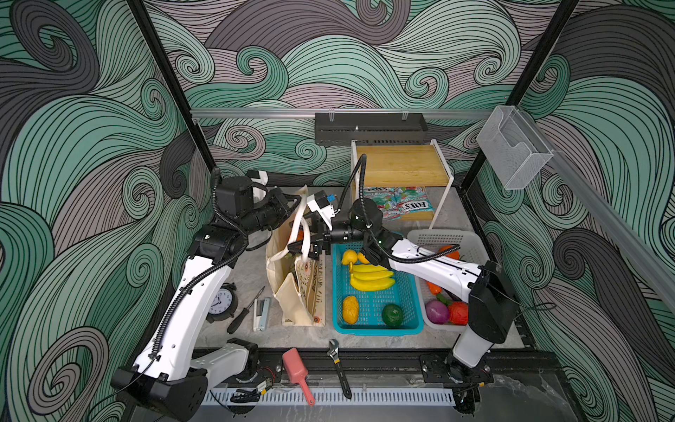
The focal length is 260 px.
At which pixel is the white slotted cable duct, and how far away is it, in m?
(441, 396), 0.712 m
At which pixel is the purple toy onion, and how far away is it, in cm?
(437, 312), 79.7 cm
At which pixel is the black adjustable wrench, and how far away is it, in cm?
(333, 351), 77.5 cm
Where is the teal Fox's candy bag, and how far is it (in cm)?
(407, 199), 93.2 cm
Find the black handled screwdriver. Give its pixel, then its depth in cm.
(243, 314), 84.5 cm
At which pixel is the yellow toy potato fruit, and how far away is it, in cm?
(351, 308), 81.9 cm
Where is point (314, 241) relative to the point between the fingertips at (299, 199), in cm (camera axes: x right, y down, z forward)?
4.5, 9.8, -10.2
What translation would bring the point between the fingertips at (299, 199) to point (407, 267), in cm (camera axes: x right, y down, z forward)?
24.9, 15.2, -12.0
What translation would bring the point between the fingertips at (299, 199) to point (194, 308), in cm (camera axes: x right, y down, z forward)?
-13.2, 18.4, -27.0
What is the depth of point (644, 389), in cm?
56.0
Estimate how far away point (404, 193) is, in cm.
94.8
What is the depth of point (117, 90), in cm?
67.3
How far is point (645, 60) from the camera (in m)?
0.56
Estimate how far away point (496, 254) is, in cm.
105.0
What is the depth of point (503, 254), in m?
1.01
